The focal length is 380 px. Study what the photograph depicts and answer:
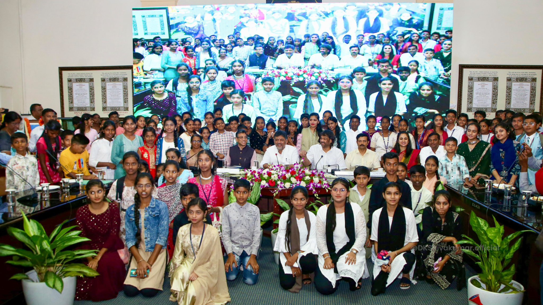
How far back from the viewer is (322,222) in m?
3.45

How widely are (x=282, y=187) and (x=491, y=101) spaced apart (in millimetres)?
6074

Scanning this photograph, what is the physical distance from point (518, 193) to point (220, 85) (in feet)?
18.5

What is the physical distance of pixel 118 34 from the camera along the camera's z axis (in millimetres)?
8539

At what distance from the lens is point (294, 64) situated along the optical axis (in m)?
7.89

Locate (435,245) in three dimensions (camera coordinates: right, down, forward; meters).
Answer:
(1.47, 0.83, 3.44)

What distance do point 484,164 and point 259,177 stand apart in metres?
2.80

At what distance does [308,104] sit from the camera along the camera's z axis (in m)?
7.93

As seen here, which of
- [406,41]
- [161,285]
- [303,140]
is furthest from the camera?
[406,41]

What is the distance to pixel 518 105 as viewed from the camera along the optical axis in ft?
26.1

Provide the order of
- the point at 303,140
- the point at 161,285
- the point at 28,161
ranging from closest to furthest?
1. the point at 161,285
2. the point at 28,161
3. the point at 303,140

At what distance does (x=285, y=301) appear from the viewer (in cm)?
313

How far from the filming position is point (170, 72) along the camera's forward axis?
25.9 ft

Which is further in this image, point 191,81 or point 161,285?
point 191,81

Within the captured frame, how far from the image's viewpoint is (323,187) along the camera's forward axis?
13.8 feet

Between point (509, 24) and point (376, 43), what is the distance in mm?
2941

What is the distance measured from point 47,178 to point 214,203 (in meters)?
2.31

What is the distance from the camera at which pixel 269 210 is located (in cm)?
489

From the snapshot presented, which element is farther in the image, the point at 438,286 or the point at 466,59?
the point at 466,59

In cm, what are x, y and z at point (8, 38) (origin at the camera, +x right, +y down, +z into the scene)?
(-597, -259, 873)

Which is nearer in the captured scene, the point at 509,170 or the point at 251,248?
the point at 251,248

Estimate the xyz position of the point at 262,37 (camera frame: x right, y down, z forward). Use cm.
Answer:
(-18, -234, 786)

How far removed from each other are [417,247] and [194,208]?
2.02 metres
